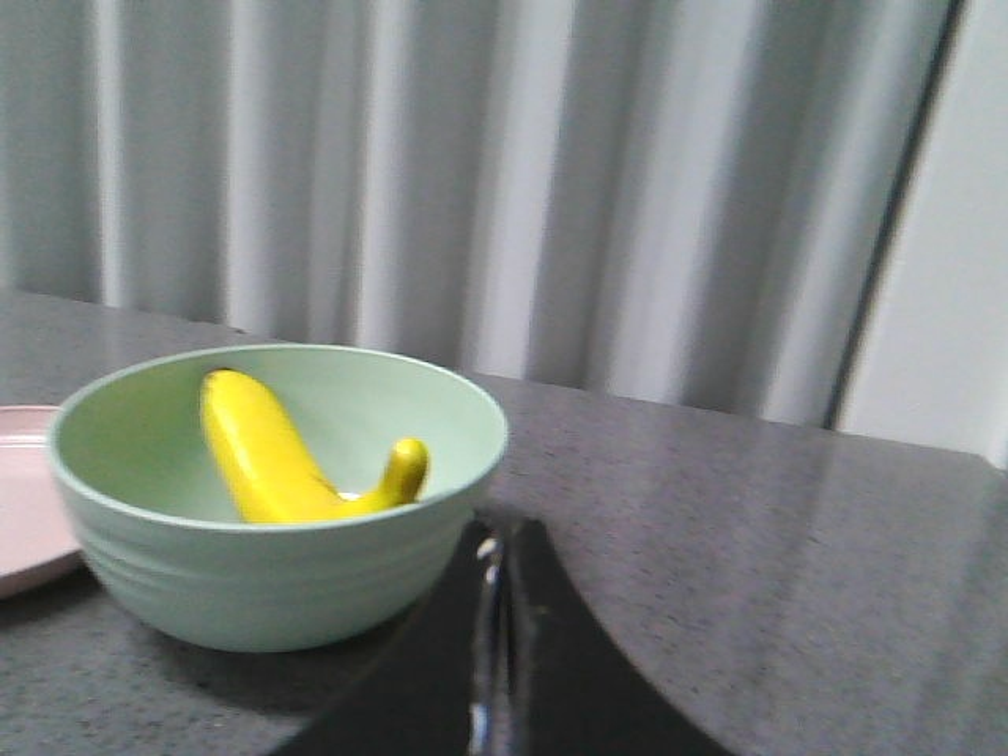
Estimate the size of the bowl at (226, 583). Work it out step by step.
True size ≈ 15.4 cm
Edge pixels: (63, 498), (479, 498)
Apparent size = 479 − 63 = 416 px
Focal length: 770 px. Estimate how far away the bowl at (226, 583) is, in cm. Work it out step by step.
Depth = focal length × true size ÷ apparent size = 770 × 15.4 ÷ 416 = 28.5 cm
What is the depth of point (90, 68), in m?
0.73
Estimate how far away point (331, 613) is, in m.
0.28
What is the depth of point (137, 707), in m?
0.30
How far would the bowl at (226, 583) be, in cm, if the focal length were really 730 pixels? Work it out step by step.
Depth = focal length × true size ÷ apparent size = 730 × 15.4 ÷ 416 = 27.0 cm
